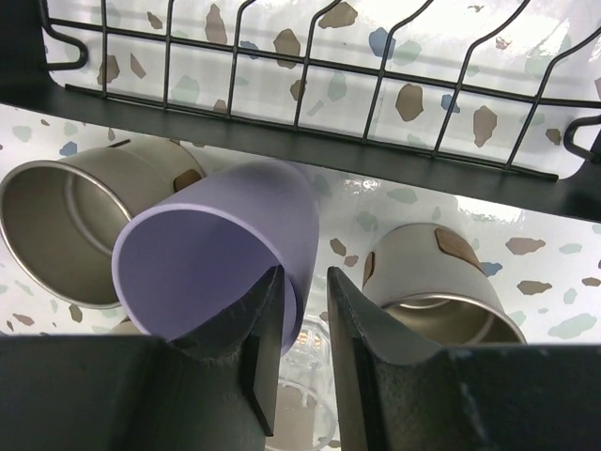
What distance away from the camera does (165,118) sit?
7.04 inches

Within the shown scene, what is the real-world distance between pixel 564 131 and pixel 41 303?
406 mm

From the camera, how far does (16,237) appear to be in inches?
7.22

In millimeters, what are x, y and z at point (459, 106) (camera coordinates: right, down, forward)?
(79, -65, 192)

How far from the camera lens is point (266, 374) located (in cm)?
9.6

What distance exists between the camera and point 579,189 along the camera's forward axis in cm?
16.4

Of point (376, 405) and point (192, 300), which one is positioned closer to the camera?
point (376, 405)

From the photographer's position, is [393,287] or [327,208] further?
[327,208]

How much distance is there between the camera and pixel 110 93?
0.196 meters

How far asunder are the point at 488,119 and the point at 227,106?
13.8cm

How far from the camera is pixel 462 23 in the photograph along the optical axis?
176 mm

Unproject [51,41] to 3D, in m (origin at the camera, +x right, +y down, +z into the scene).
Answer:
(-0.153, -0.112, 0.217)

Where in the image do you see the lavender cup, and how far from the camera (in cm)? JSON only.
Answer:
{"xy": [216, 255], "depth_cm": 19.1}

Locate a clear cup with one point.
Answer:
(305, 395)

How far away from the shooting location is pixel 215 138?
16.4cm

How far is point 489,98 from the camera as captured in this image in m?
0.188

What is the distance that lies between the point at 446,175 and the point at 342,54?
0.085 metres

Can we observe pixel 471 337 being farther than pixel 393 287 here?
Yes

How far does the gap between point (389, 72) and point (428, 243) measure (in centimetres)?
9.1
